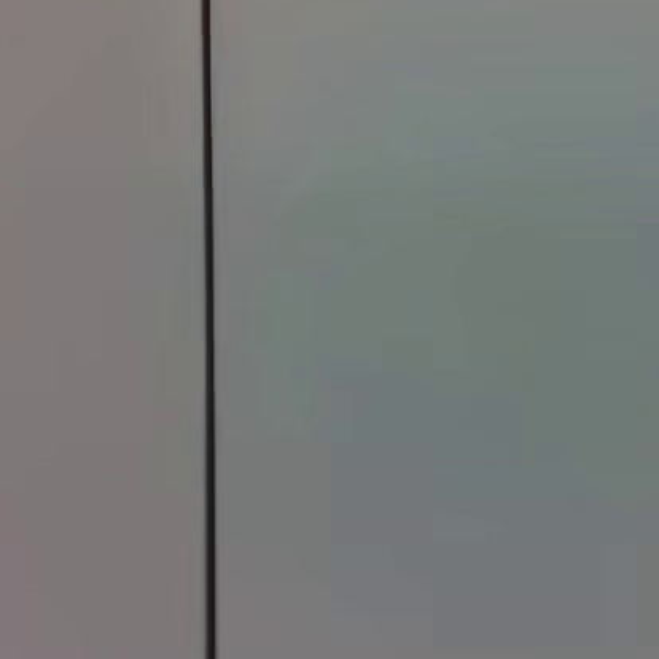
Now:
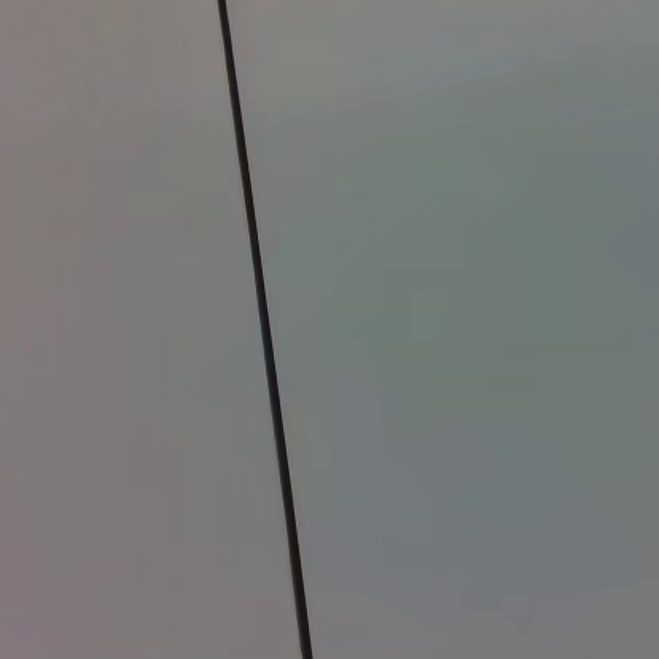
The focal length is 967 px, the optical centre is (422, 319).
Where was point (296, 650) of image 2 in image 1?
out of view
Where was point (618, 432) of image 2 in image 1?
[565, 578]
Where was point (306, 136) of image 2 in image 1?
[277, 226]
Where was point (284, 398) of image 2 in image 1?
[218, 502]
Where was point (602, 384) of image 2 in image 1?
[554, 525]
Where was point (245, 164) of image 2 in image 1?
[210, 248]
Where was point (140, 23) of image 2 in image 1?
[119, 88]
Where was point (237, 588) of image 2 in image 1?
out of view
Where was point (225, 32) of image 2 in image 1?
[206, 109]
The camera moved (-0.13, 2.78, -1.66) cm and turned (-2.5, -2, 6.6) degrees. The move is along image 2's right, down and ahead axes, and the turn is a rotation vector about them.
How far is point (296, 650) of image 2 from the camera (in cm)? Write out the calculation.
In image 1: out of view, so can't triangulate
Depth ≈ 35.9 cm
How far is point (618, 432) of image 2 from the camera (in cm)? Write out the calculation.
In image 1: (565, 578)
Lens distortion: small
Corrected for the turn = (565, 578) rotated by (2.5, 2, -6.6) degrees = (624, 515)
Parallax in y = 515 − 432 = 83 px
Pixels from centre = 515 − 319 = 196 px
Depth = (focal length × move down − pixels from centre × move ahead) / parallax = (967 × 2.78 − 196 × (-1.66)) / 83 = (2688.26 − (-325.36)) / 83 = 3013.62 / 83 = 36.3 cm
